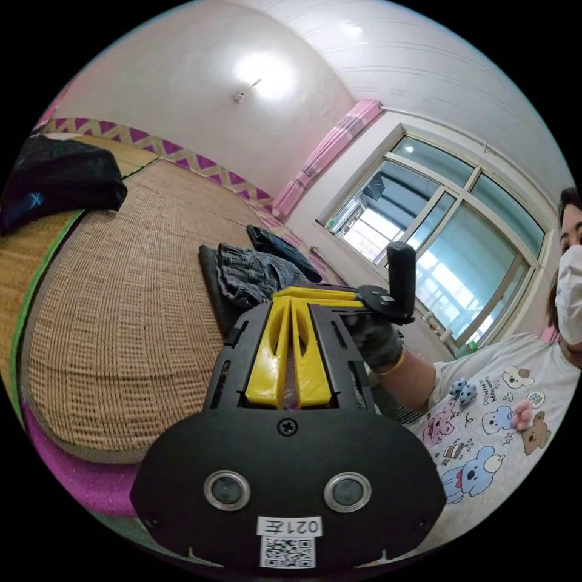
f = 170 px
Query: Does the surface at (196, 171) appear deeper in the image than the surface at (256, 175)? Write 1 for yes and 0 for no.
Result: 0
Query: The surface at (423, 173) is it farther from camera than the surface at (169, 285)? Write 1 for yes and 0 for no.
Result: 1
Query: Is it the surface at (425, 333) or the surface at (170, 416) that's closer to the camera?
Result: the surface at (170, 416)
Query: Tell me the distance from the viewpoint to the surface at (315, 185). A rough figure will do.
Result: ~6ft
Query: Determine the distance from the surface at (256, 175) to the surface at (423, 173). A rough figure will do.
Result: ~6ft
